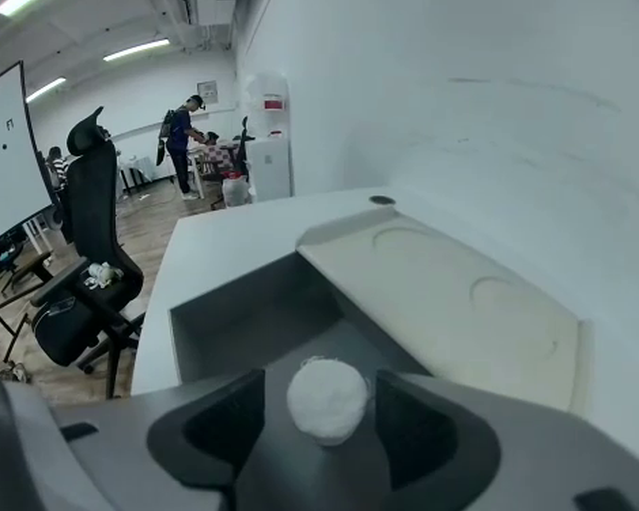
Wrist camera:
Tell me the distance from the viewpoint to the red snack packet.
No red snack packet in this image
